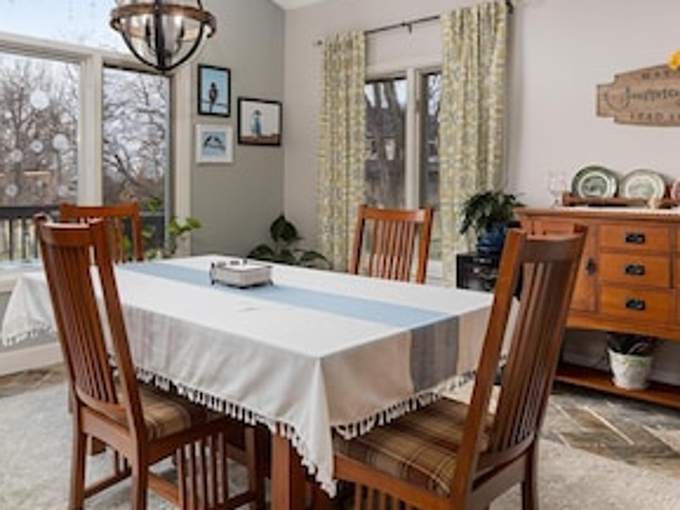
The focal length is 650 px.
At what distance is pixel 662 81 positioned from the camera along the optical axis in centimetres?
369

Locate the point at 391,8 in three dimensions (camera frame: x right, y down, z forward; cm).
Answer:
(38, -187, 480)

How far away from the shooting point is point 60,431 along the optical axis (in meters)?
3.11

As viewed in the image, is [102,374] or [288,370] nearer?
[288,370]

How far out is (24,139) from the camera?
4005 millimetres

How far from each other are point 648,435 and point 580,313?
0.65 meters

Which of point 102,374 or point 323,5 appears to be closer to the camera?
point 102,374

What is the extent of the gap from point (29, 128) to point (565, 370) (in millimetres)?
3612

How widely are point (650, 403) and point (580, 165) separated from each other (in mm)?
1378

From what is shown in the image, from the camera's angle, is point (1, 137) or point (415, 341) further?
point (1, 137)

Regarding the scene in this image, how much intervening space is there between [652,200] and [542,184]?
2.20 ft

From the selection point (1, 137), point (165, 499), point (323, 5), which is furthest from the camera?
point (323, 5)

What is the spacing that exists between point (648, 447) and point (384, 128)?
2807 mm

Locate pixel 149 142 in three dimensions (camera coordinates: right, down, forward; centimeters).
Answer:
(-144, -86, 474)

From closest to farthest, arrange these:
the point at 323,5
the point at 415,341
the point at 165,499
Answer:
the point at 415,341 → the point at 165,499 → the point at 323,5

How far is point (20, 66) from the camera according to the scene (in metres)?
3.92

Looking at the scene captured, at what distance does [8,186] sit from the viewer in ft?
13.0

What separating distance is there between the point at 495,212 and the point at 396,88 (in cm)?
142

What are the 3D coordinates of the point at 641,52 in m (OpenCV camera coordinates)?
(1.69, -1.17, 3.76)

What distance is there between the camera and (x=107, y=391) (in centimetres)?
209

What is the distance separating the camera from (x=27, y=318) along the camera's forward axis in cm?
271

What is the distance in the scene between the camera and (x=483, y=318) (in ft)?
7.25

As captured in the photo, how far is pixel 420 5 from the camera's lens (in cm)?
464
